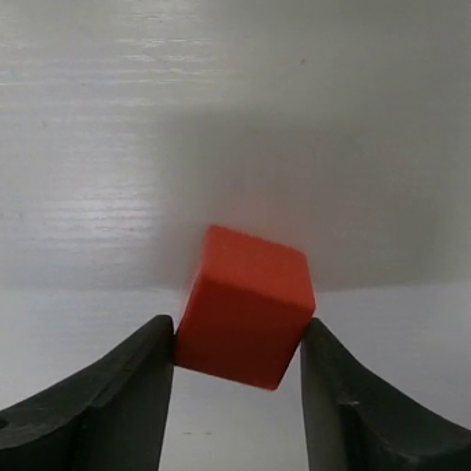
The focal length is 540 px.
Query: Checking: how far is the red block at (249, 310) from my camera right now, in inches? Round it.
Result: 5
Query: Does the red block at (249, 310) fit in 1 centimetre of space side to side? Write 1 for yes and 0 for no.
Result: 0
